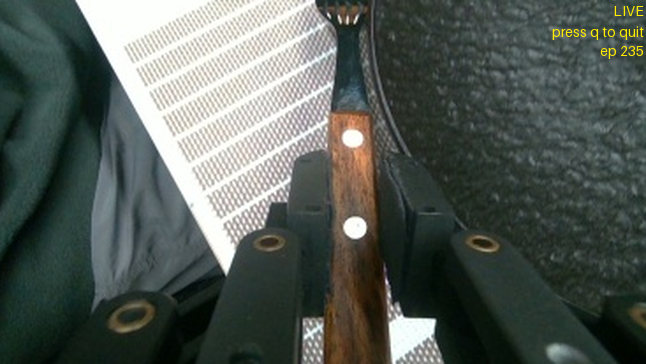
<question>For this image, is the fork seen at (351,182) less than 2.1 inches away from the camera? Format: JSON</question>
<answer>{"answer": false}</answer>
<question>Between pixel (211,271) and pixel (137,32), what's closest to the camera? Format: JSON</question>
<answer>{"answer": "pixel (137,32)"}</answer>
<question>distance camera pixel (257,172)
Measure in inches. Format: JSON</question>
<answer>{"answer_in": 5.8}</answer>
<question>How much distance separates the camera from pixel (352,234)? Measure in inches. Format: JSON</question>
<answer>{"answer_in": 3.7}</answer>
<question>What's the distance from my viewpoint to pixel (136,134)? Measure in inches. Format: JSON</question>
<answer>{"answer_in": 10.0}</answer>
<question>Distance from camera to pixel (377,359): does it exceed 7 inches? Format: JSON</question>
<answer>{"answer": false}</answer>
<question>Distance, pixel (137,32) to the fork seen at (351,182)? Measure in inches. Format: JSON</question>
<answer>{"answer_in": 4.9}</answer>
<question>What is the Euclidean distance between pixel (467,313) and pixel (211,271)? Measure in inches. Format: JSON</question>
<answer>{"answer_in": 9.1}</answer>
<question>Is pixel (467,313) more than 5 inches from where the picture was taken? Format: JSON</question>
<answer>{"answer": false}</answer>
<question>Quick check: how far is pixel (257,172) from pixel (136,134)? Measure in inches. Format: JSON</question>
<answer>{"answer_in": 5.8}</answer>
